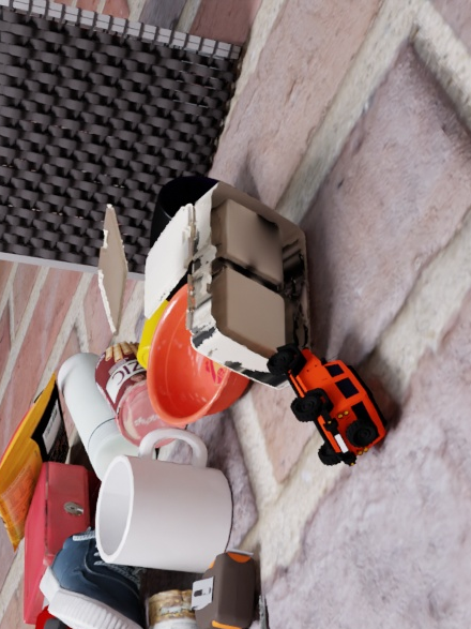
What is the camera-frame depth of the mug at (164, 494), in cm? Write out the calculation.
Opposite edges: (165, 429), (165, 570)
True span parallel to the image plane ≈ 12.1 cm
Apparent span = 570 - 429 = 141 px
Focal length ≈ 980 px
Distance = focal length × true span / apparent span = 980 × 12.1 / 141 = 84.1 cm
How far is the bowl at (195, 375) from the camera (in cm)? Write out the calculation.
Opposite edges: (167, 304), (234, 403)
True span parallel to the image plane ≈ 10.3 cm
Apparent span = √((234 - 167)² + (403 - 304)²) = 120 px
Distance = focal length × true span / apparent span = 980 × 10.3 / 120 = 84.1 cm
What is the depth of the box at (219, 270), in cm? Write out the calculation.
Opposite edges: (229, 184), (230, 370)
True span parallel to the image plane ≈ 13.9 cm
Apparent span = √((230 - 229)² + (370 - 184)²) = 186 px
Distance = focal length × true span / apparent span = 980 × 13.9 / 186 = 73.2 cm
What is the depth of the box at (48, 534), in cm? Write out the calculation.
Opposite edges: (76, 464), (28, 624)
True span parallel to the image plane ≈ 19.0 cm
Apparent span = √((76 - 28)² + (624 - 464)²) = 167 px
Distance = focal length × true span / apparent span = 980 × 19.0 / 167 = 111.5 cm
